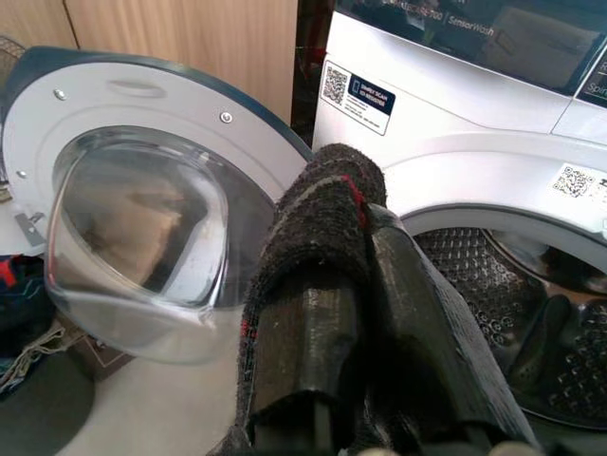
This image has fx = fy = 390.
The direct distance between the spot at pixel <374, 114> and the dark cloth at <322, 218> works out to 324 mm.
The distance between the lens and the dark cloth at <322, 218> is 65 mm.
As far as I can tell, the spot at pixel <541, 183> is 292 mm from the camera.
When the spot at pixel <450, 40> and the spot at pixel <357, 167> are compared by distance to the camera, the closer is the spot at pixel <357, 167>.
The camera is separated from the spot at pixel <374, 114> by 365 mm.
Of the two, the spot at pixel <487, 261> and the spot at pixel <263, 158>, the one nearest the camera is the spot at pixel <263, 158>.
